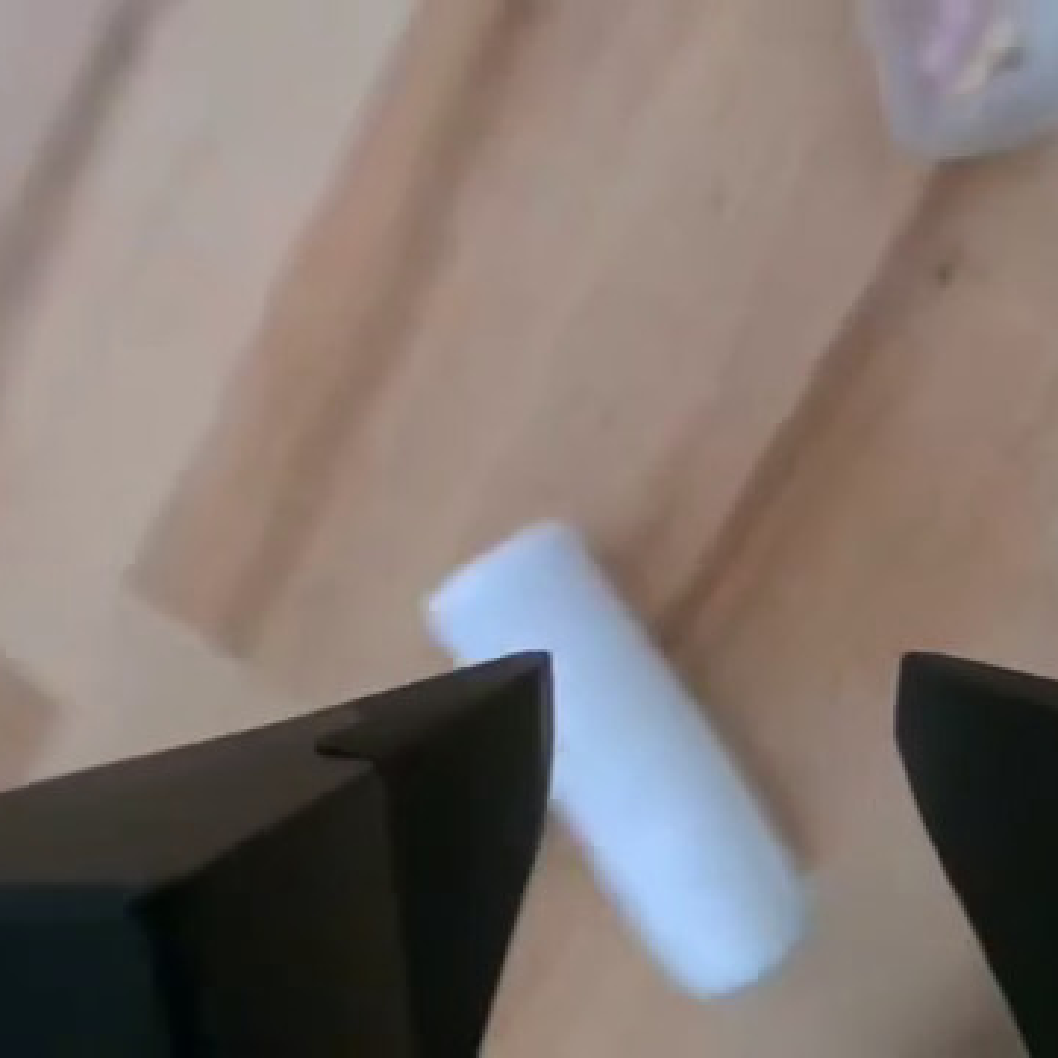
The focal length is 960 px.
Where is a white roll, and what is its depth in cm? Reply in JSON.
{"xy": [650, 794], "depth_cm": 16.9}
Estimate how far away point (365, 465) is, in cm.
17.5
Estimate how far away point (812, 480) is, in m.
0.16
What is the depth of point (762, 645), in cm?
16.7
